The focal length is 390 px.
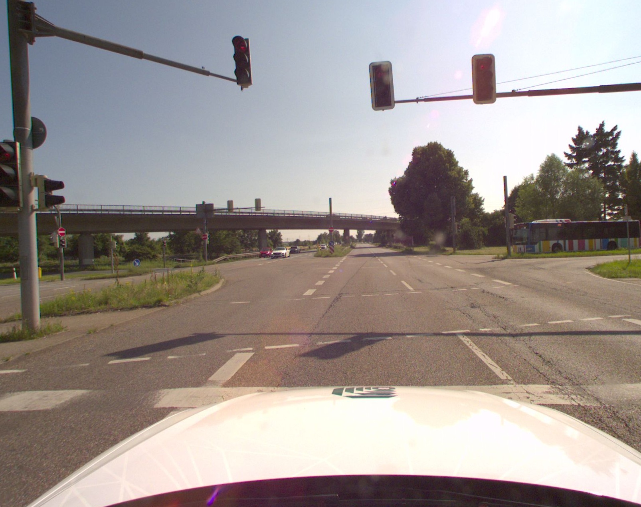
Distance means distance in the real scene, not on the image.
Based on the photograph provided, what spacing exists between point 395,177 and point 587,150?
102 ft

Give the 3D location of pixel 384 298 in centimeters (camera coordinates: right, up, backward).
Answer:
(178, -121, -1056)

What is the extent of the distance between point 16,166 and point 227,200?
3641 cm

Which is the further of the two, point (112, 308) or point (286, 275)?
point (286, 275)

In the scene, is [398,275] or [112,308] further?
[398,275]

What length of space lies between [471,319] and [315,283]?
8.42 metres

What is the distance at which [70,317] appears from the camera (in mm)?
9612

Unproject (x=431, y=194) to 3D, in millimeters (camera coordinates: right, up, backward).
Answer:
(14236, 7397, -47925)

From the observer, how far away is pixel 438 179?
49608 mm

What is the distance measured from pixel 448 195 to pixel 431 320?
44435 millimetres

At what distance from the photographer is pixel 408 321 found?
736 centimetres

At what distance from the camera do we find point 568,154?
56549mm

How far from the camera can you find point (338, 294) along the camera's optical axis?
37.8 feet

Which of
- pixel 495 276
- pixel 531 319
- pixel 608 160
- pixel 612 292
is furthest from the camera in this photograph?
pixel 608 160

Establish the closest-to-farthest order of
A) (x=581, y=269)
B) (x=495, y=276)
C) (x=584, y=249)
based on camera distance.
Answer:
1. (x=495, y=276)
2. (x=581, y=269)
3. (x=584, y=249)

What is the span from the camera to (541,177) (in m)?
42.7

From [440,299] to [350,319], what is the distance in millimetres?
3371

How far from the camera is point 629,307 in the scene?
7.77 meters

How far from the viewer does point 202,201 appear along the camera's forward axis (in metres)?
43.0

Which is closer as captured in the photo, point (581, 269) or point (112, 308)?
point (112, 308)

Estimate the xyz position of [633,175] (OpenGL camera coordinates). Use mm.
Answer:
(42142, 10254, -47759)

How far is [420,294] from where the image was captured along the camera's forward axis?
10920 millimetres

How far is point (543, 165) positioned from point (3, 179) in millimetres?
49311
